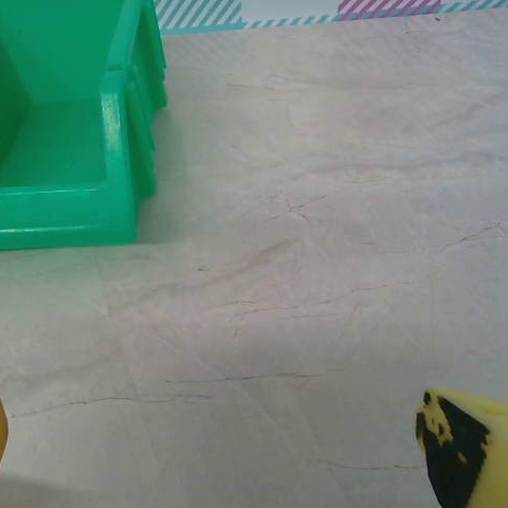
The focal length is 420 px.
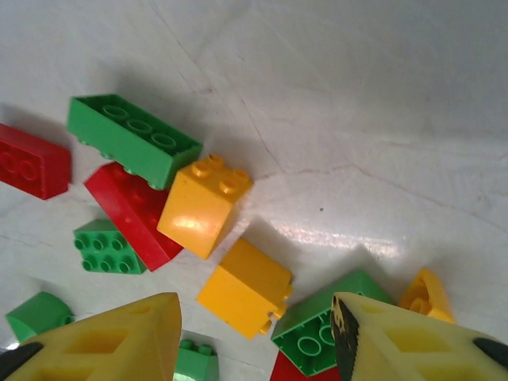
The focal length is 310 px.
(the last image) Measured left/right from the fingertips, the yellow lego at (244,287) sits 5 mm left.
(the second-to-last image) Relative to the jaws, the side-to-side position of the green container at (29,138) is 127 mm left.
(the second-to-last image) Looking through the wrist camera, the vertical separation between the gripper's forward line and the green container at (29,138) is 17 mm up.
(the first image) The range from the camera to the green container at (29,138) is 295 mm.
